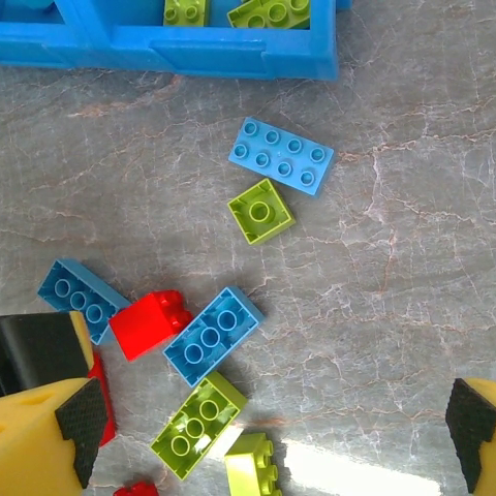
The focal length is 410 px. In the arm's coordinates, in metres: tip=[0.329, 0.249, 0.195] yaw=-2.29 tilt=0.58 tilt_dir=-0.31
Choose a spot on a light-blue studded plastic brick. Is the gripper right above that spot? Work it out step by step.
Light-blue studded plastic brick: pixel (229, 319)
Where the gripper would land: (343, 317)
Offset right in the image ≈ -0.072 m
Offset up in the image ≈ -0.001 m
Image right, in the arm's axes = (cos(yaw), sin(yaw)) = (cos(-2.29), sin(-2.29)) = (-0.659, -0.752)
Image up, in the arm's axes = (-sin(yaw), cos(yaw)) = (0.752, -0.659)
Move = offset right × image right + offset up × image up = -0.072 × (-0.659, -0.752) + (-0.001) × (0.752, -0.659) = (0.047, 0.055) m
Goal = tip + move = (0.329, 0.249) + (0.047, 0.055) = (0.376, 0.304) m
Length of the move = √(0.047² + 0.055²) = 0.072 m
Lined up (within 0.02 m)? 0.072 ≥ 0.02, so no
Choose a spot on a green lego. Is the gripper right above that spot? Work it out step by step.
Green lego: pixel (261, 214)
Where the gripper would land: (343, 317)
Offset right in the image ≈ -0.051 m
Offset up in the image ≈ 0.067 m
Image right, in the arm's axes = (cos(yaw), sin(yaw)) = (cos(-2.29), sin(-2.29)) = (-0.659, -0.752)
Image up, in the arm's axes = (-sin(yaw), cos(yaw)) = (0.752, -0.659)
Move = offset right × image right + offset up × image up = -0.051 × (-0.659, -0.752) + 0.067 × (0.752, -0.659) = (0.084, -0.006) m
Goal = tip + move = (0.329, 0.249) + (0.084, -0.006) = (0.413, 0.243) m
Length of the move = √(0.084² + (-0.006)²) = 0.084 m
Lined up (within 0.02 m)? 0.084 ≥ 0.02, so no
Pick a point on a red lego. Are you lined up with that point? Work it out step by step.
Red lego: pixel (153, 319)
Where the gripper would land: (343, 317)
Offset right in the image ≈ -0.120 m
Offset up in the image ≈ -0.001 m
Image right, in the arm's axes = (cos(yaw), sin(yaw)) = (cos(-2.29), sin(-2.29)) = (-0.659, -0.752)
Image up, in the arm's axes = (-sin(yaw), cos(yaw)) = (0.752, -0.659)
Move = offset right × image right + offset up × image up = -0.120 × (-0.659, -0.752) + (-0.001) × (0.752, -0.659) = (0.078, 0.091) m
Goal = tip + move = (0.329, 0.249) + (0.078, 0.091) = (0.407, 0.340) m
Length of the move = √(0.078² + 0.091²) = 0.120 m
Lined up (within 0.02 m)? 0.120 ≥ 0.02, so no
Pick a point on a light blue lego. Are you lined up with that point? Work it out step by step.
Light blue lego: pixel (70, 288)
Where the gripper would land: (343, 317)
Offset right in the image ≈ -0.192 m
Offset up in the image ≈ 0.018 m
Image right, in the arm's axes = (cos(yaw), sin(yaw)) = (cos(-2.29), sin(-2.29)) = (-0.659, -0.752)
Image up, in the arm's axes = (-sin(yaw), cos(yaw)) = (0.752, -0.659)
Move = offset right × image right + offset up × image up = -0.192 × (-0.659, -0.752) + 0.018 × (0.752, -0.659) = (0.140, 0.133) m
Goal = tip + move = (0.329, 0.249) + (0.140, 0.133) = (0.469, 0.382) m
Length of the move = √(0.140² + 0.133²) = 0.193 m
Lined up (within 0.02 m)? 0.193 ≥ 0.02, so no
